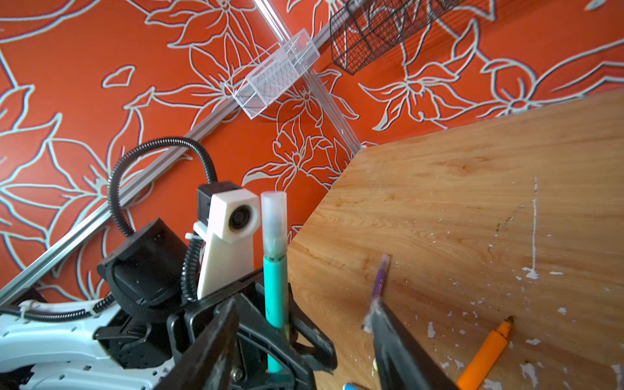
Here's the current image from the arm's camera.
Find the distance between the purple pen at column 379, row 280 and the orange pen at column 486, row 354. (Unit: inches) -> 6.6
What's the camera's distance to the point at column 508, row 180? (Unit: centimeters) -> 38.0
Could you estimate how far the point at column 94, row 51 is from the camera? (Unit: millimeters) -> 524
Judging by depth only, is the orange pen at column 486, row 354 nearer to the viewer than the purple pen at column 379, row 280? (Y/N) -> Y.
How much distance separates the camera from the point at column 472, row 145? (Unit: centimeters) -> 49.7
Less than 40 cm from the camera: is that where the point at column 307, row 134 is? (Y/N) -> N.
